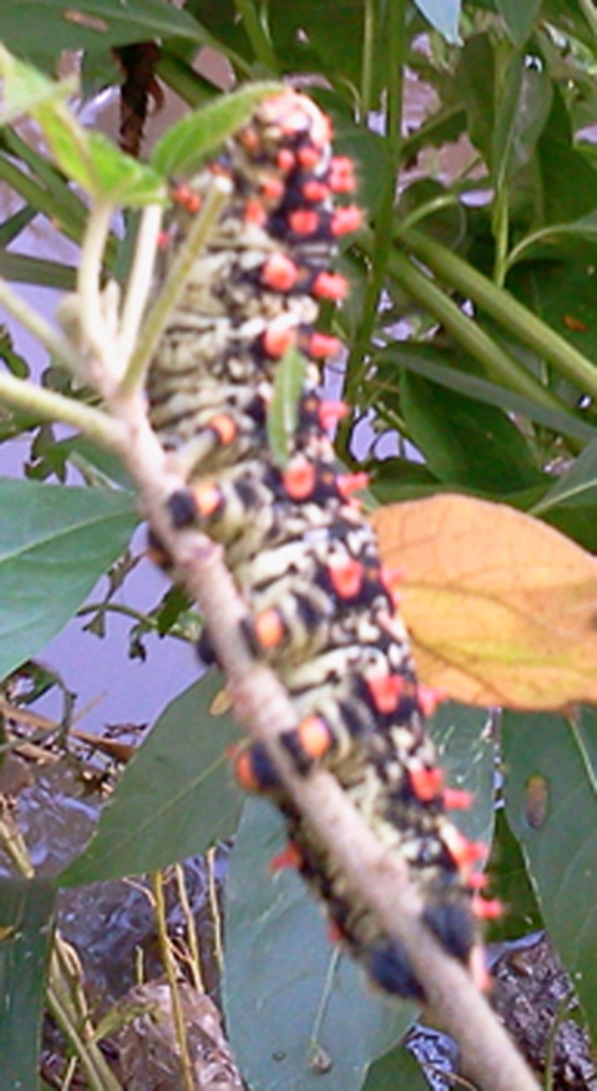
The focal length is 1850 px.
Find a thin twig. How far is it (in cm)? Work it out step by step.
Position in the image: (174, 284)
Endpoints: (123, 395), (223, 178)
Size in pixels = √((223 - 123)² + (395 - 178)²) = 239 px
Real size ≈ 1.4 cm
Distance from the camera = focal length × real size / size in pixels = 1850 × 1.4 / 239 = 10.8 cm
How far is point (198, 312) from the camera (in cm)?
14.2
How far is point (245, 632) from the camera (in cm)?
11.3
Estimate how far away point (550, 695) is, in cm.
14.5
